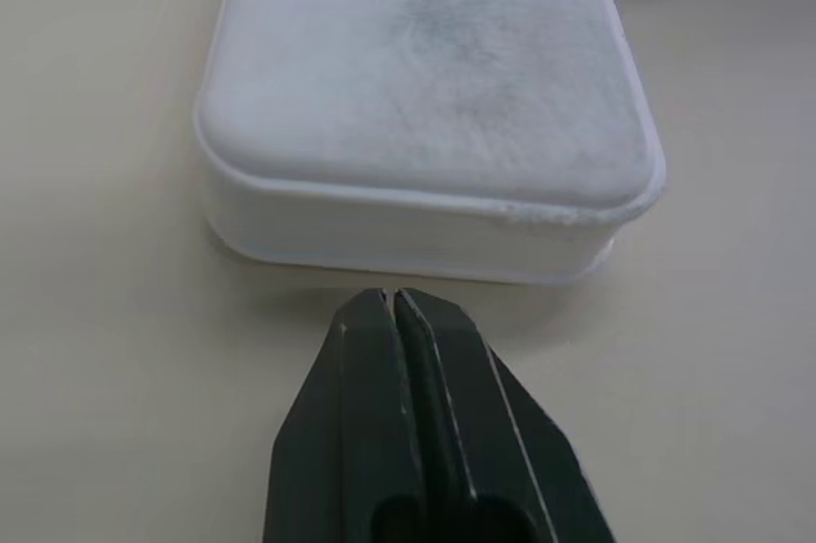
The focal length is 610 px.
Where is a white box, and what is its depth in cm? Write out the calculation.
Position in the image: (421, 105)
Edge pixels: (202, 88), (641, 88)
Apparent size = 641 - 202 = 439 px
Physical size ≈ 7.6 cm
Distance from the camera = focal length · physical size / apparent size = 610 · 7.6 / 439 = 10.6 cm
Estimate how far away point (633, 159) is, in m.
0.10
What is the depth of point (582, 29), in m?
0.11
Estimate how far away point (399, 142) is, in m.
0.10
